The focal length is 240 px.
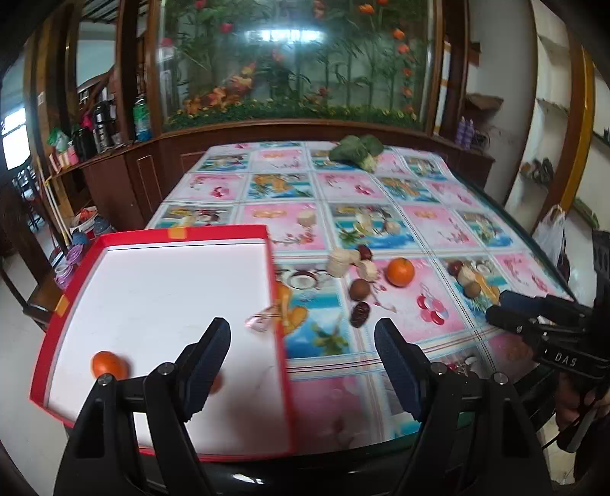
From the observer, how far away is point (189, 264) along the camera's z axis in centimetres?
26.8

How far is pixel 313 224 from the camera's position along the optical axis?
35.5 centimetres

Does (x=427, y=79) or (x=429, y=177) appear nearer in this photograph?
(x=429, y=177)

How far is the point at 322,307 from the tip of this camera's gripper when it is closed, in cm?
11.4

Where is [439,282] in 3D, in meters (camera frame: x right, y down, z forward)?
(0.180, 0.032, 0.272)

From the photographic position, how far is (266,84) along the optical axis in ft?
3.58

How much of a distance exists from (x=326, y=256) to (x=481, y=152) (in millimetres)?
1782

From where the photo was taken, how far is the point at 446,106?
1243 mm

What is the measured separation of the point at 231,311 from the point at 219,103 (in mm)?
1372

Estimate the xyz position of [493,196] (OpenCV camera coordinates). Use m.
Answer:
(1.548, -0.500, 1.388)

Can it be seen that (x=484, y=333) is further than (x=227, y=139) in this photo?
No

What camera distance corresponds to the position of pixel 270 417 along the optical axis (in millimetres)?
152

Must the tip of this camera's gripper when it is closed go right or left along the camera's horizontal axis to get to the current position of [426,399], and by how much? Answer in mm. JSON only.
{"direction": "right", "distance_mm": 40}

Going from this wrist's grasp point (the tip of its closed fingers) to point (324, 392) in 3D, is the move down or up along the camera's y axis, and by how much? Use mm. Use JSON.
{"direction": "down", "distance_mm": 77}

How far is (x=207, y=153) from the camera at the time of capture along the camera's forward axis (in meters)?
0.61

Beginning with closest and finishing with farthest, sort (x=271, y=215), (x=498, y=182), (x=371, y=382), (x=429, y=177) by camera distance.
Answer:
(x=371, y=382)
(x=271, y=215)
(x=429, y=177)
(x=498, y=182)

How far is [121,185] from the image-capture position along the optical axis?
1119 mm

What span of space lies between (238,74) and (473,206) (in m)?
1.33

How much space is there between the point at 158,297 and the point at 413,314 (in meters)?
0.28

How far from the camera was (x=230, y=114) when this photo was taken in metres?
1.17

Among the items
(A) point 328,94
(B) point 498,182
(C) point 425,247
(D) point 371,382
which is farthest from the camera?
(B) point 498,182

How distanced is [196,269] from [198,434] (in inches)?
7.29

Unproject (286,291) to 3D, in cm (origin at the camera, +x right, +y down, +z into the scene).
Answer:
(-1.8, 3.7, 25.7)

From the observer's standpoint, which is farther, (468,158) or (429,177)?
(468,158)

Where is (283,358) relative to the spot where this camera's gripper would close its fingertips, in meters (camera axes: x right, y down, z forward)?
(-0.015, 0.043, 0.042)

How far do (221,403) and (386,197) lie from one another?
0.44 meters

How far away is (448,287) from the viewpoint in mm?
264
